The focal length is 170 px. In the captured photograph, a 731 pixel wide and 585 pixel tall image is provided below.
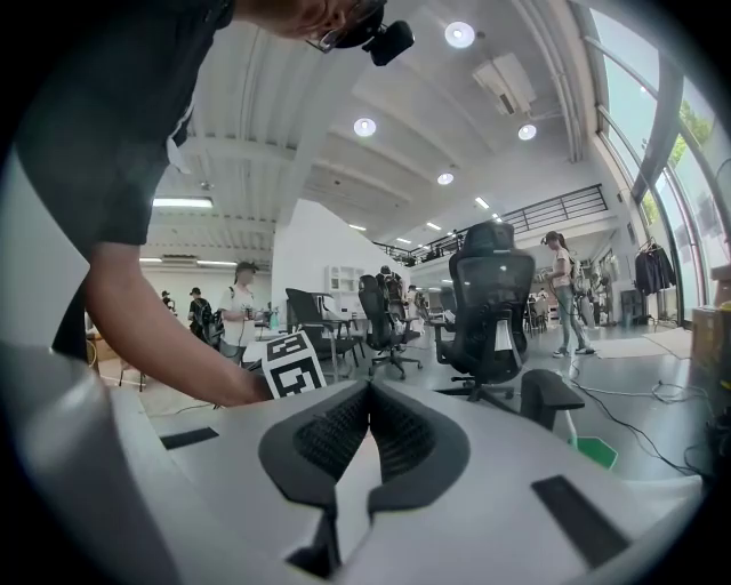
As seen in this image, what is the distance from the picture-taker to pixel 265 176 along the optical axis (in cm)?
219.7

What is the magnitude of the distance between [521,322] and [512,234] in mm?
473

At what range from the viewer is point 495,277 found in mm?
774

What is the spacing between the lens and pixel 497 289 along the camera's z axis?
2.541 feet

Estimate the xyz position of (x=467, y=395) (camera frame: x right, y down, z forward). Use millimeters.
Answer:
(816, 831, 1187)

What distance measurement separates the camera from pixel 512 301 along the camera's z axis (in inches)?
29.43

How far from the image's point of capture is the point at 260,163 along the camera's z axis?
6.276ft

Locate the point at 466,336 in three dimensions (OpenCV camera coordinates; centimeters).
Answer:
(54.4, 23.1, 86.9)

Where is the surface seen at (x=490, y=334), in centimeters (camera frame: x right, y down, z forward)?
(63.7, 20.6, 78.1)

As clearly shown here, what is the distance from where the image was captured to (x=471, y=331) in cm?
86.1

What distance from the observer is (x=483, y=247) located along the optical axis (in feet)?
2.576

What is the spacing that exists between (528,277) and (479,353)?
483mm

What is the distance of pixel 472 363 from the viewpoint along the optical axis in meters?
0.811

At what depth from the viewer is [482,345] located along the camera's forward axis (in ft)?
2.648
